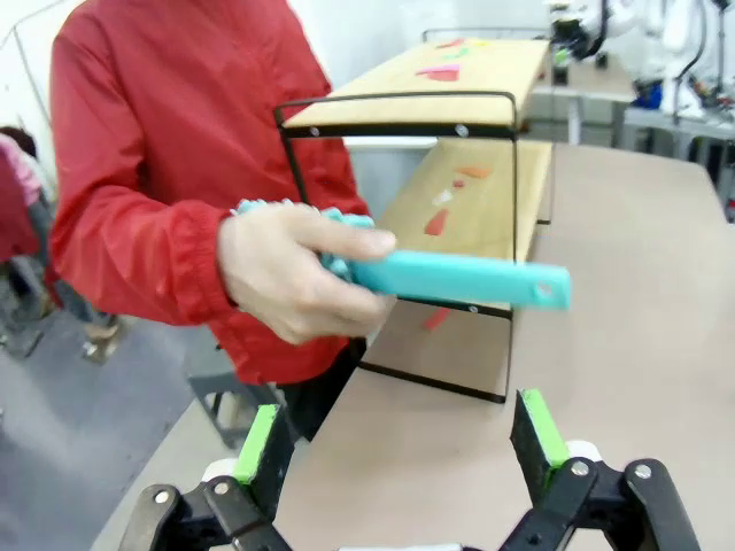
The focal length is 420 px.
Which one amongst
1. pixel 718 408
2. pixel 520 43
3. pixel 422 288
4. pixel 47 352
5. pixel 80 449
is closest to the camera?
pixel 422 288

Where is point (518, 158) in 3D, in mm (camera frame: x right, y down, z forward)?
(229, -196, 612)

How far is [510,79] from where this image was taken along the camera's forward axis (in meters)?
0.339

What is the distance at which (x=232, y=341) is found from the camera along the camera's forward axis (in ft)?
2.121

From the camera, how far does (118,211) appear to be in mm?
316

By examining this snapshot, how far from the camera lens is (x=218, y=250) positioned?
0.876 feet

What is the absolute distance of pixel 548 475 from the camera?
0.096m

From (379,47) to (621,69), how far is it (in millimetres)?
1452

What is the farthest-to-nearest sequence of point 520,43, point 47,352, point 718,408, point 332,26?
point 47,352 → point 332,26 → point 520,43 → point 718,408

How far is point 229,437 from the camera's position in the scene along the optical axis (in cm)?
142.2

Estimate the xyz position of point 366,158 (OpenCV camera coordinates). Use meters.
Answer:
(-0.023, -0.472, 1.540)

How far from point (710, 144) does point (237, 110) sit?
8.370 ft

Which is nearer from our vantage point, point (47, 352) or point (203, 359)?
point (203, 359)

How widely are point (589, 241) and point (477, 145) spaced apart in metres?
0.262

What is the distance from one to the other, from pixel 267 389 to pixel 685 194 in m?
1.302

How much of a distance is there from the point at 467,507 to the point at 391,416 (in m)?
0.152

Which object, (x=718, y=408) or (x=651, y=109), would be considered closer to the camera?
(x=718, y=408)

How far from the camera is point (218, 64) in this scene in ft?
1.459

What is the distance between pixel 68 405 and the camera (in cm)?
167.4

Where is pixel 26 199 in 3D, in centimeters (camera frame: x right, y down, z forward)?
(-165.5, -40.2, 147.2)

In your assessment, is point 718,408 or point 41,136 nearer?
point 718,408

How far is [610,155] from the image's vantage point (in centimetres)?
89.6
